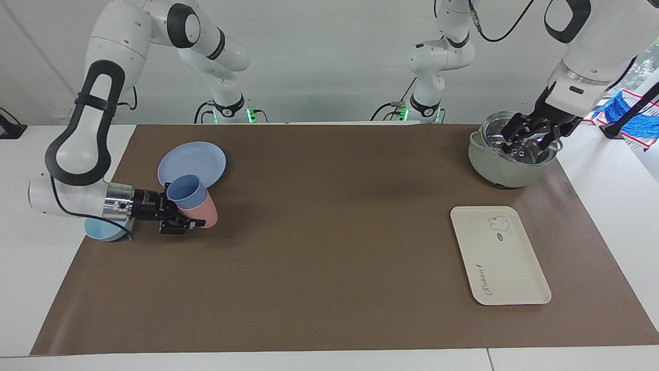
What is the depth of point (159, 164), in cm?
108.8
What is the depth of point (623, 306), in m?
0.865
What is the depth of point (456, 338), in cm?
80.3
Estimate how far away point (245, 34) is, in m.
1.572
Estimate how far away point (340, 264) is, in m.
0.917
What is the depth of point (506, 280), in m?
0.894
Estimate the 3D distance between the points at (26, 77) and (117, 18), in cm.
157.9
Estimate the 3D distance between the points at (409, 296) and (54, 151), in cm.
86.0
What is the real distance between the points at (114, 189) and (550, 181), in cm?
131.6
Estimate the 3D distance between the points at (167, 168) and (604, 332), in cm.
137.8
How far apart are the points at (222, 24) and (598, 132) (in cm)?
171.7
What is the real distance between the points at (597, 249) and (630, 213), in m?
0.220
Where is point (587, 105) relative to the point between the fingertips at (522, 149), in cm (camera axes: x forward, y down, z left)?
-20.4, -4.7, 1.8
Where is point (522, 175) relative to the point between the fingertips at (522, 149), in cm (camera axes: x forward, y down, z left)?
27.9, 5.3, -17.1
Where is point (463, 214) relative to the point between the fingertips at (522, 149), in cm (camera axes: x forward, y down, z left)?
28.8, 17.6, 1.5
